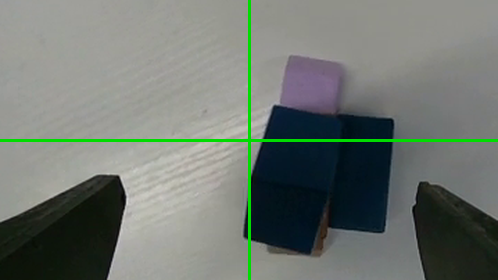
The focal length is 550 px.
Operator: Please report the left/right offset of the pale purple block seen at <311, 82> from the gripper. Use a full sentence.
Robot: Measured sideways from the fingers, the position of the pale purple block seen at <311, 82> is 0.7 inches to the right.
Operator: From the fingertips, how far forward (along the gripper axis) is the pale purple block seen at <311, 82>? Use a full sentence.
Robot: Along where the gripper points, the separation between its tips and the pale purple block seen at <311, 82> is 4.7 inches.
